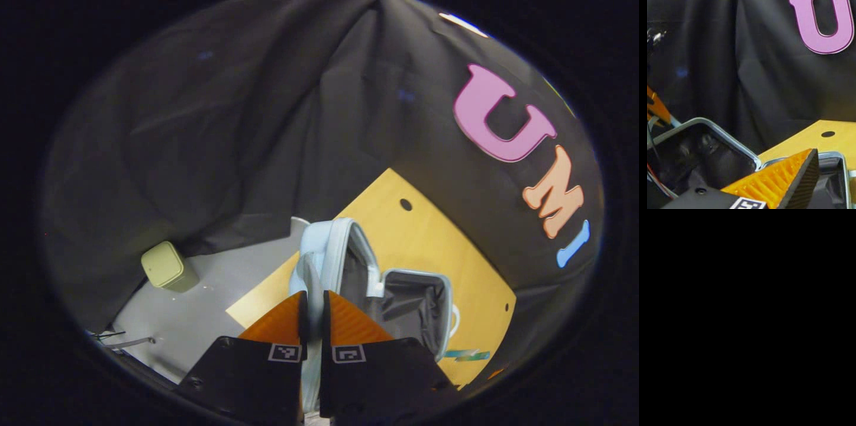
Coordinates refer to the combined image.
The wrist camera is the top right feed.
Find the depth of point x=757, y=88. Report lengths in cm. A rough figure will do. 116 cm
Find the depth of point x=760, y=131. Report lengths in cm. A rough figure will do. 129 cm
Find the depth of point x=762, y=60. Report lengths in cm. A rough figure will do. 110 cm
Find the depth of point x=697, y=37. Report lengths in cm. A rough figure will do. 104 cm
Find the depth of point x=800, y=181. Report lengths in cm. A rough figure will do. 12 cm
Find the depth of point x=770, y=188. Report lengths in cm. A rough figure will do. 12 cm
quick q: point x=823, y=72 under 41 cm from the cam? no
